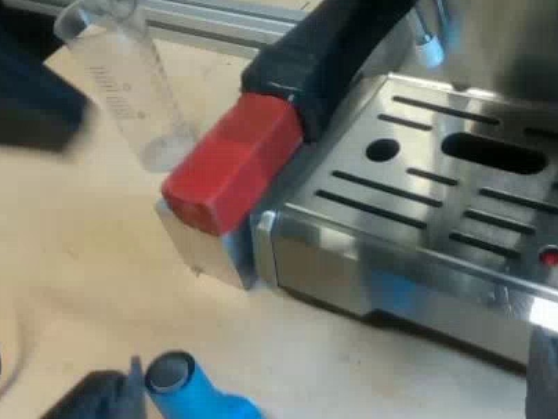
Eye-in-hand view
**From the viewpoint of this shot, is the spot at (368, 310) under 30 centimetres away?**
no

**From the viewpoint of this shot, is the spot at (111, 317) under 30 centimetres away?**
no

**From the viewpoint of this shot, is the spot at (129, 147) under 30 centimetres away?**
no

**From the viewpoint of this shot, is the spot at (141, 119) under 20 centimetres away?**
no

